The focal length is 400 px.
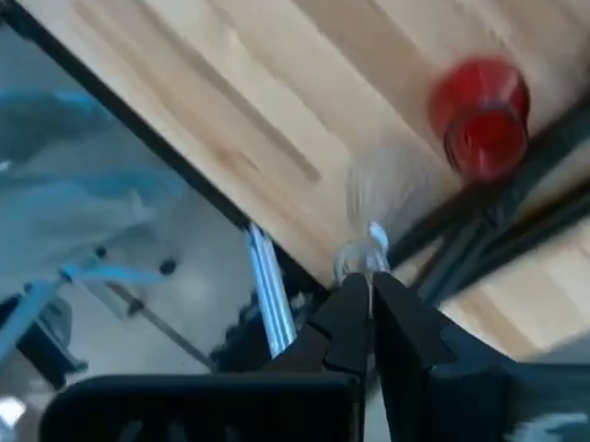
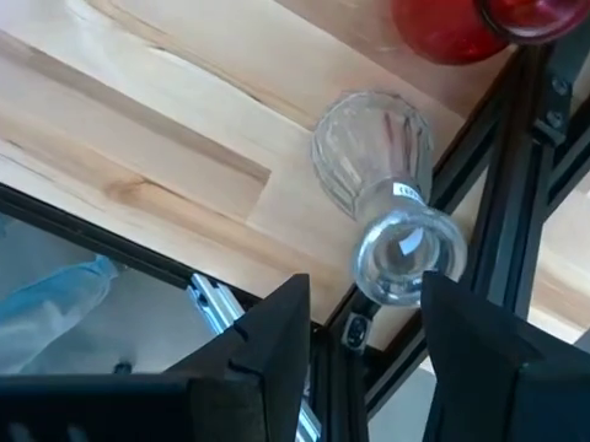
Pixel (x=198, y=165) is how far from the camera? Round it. Depth: 26 centimetres.
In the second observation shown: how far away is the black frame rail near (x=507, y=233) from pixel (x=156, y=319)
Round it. ~143 centimetres
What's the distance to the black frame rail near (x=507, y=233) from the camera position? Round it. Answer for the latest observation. Estimated at 16 centimetres.
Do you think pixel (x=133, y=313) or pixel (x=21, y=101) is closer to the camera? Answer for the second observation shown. Should be pixel (x=21, y=101).
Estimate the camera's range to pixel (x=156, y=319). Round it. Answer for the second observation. That's 143 centimetres.
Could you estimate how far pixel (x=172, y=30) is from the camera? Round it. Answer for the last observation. It's about 23 centimetres away.
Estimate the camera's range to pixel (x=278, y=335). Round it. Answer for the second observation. Somewhere near 7 centimetres.
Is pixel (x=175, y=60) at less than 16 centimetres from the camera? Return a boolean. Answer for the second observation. false
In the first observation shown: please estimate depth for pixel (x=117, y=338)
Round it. Pixel (x=117, y=338) sits about 212 centimetres away.
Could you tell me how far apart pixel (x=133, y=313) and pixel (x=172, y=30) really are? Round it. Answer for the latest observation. Somewhere around 136 centimetres.
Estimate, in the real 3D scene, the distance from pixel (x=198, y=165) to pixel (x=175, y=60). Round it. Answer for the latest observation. Roughly 6 centimetres in a straight line.
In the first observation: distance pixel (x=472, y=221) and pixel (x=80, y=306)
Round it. Around 222 centimetres, point to point.
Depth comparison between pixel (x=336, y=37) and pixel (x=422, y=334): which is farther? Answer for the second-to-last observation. pixel (x=336, y=37)
